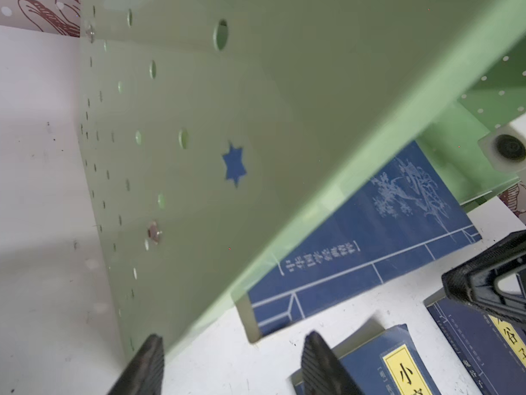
Q1. To grab the yellow label @ <415, 391>, do I steer left or right?
A1. right

Q2. To grab the navy book @ <401, 223>, do I steer left or right?
A2. right

Q3. How far in front of the tool tip does the navy book @ <401, 223> sit along the gripper's axis, ignoring sideways offset?
A3. 0.068 meters

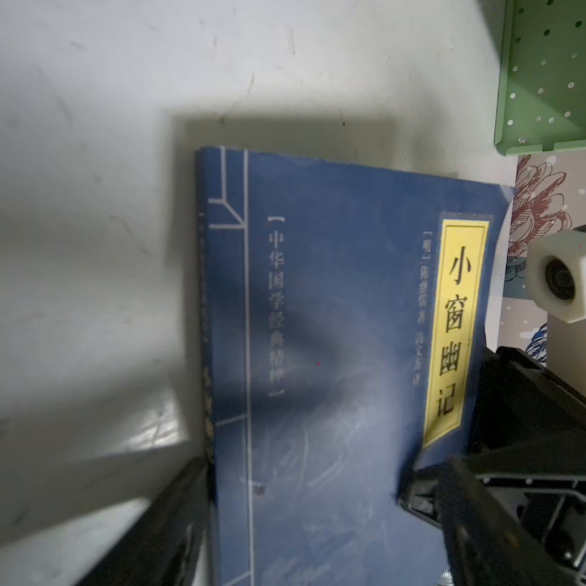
Q4. To grab the yellow label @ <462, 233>, do I steer left or right?
A4. right

Q5. How far in front of the tool tip does the navy book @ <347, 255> sit along the gripper's axis, ignoring sideways offset?
A5. 0.036 meters

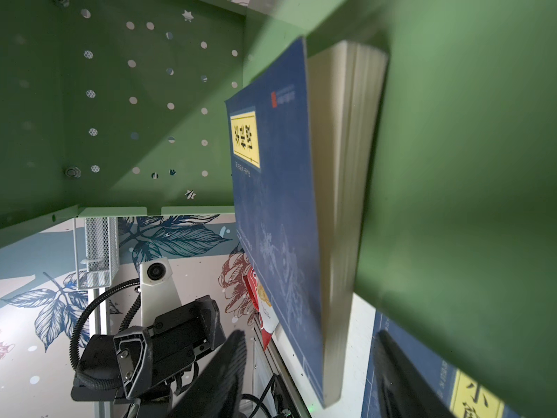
Q6. To grab the yellow label @ <475, 404>, do I steer left or right?
A6. right

Q7. How far in front of the tool tip does the yellow label @ <475, 404> sit along the gripper's axis, ignoring sideways offset?
A7. 0.022 meters

